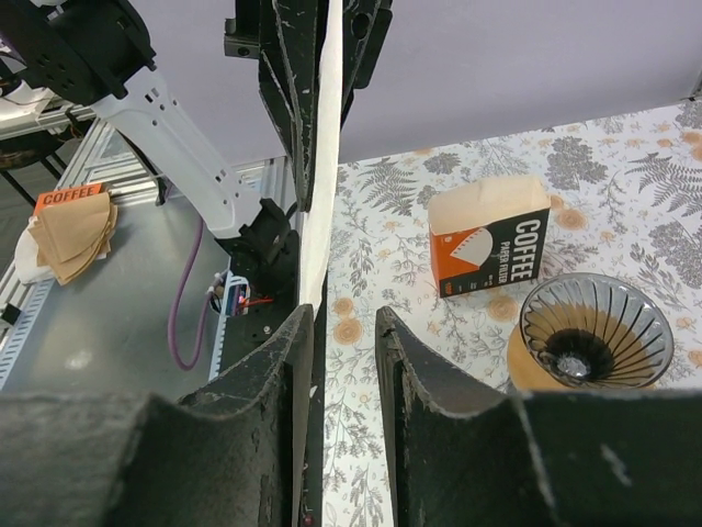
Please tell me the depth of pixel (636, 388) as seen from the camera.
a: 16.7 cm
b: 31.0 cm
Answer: b
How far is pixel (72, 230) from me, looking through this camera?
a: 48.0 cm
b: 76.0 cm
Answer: b
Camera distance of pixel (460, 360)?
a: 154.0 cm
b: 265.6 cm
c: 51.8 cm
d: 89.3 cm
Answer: c
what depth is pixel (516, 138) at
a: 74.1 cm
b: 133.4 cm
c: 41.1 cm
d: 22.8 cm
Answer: a
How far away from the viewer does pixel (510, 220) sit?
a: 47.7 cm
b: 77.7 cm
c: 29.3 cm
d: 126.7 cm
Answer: a
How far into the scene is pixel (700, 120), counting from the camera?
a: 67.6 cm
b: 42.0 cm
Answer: a
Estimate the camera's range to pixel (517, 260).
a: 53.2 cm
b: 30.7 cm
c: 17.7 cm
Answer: a
